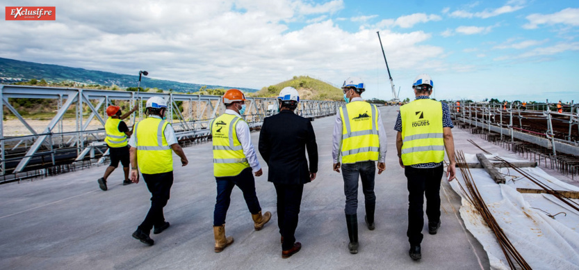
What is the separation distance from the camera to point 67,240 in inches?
169

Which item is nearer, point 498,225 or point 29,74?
point 498,225

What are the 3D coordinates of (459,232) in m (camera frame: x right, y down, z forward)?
(2.08, 1.19, 3.85)

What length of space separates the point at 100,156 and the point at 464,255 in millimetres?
12045

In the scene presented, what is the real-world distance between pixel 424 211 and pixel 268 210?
237 centimetres

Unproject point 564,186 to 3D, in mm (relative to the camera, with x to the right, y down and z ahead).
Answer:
(4636, 863, 5297)

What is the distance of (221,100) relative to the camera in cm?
1916

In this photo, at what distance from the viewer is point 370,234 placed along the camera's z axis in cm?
396

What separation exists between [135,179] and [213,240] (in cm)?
130

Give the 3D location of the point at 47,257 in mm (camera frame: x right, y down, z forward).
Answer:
(-2938, 1490, 3811)

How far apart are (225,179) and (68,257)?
2103 millimetres

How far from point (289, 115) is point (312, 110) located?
1454 inches

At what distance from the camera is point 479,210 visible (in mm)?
4293

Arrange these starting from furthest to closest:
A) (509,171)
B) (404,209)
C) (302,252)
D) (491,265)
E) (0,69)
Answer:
(0,69) → (509,171) → (404,209) → (302,252) → (491,265)

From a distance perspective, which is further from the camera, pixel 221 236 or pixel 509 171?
pixel 509 171

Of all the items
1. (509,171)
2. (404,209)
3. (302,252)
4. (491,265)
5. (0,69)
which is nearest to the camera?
(491,265)

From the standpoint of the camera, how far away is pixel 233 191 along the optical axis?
20.2 ft

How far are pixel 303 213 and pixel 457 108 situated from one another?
26.7 m

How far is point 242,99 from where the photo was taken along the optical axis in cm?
404

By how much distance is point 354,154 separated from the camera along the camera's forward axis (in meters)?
3.63

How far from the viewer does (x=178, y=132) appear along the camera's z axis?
15750mm

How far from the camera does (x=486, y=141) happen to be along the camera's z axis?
40.2 ft

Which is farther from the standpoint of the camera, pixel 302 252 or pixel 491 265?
pixel 302 252
